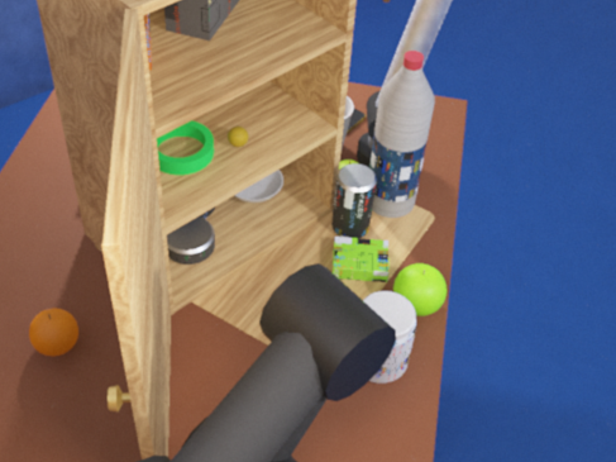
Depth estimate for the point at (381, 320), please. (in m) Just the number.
0.87
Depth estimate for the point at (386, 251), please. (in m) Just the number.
1.41
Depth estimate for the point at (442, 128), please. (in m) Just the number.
1.68
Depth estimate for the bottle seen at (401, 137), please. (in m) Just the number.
1.37
